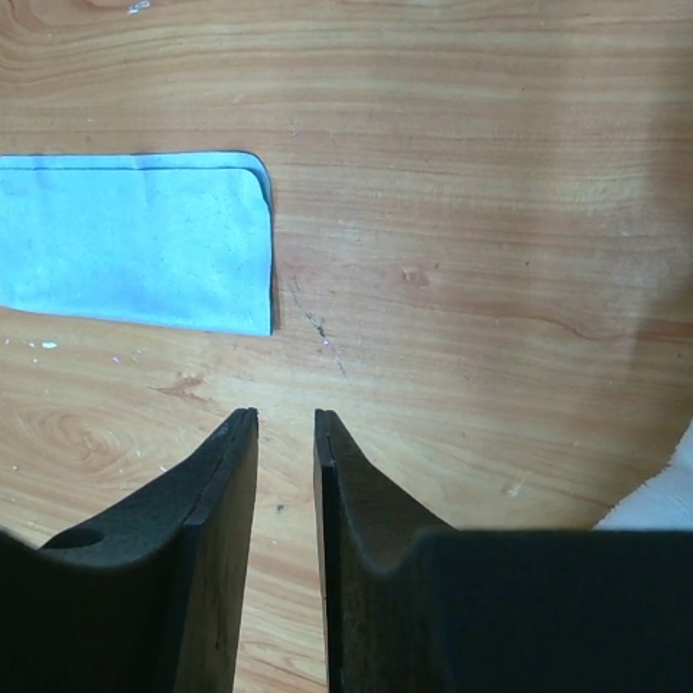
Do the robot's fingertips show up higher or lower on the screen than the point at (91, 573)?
higher
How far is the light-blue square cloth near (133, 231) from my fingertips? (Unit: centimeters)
14.0 cm
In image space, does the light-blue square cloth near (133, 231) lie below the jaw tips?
no
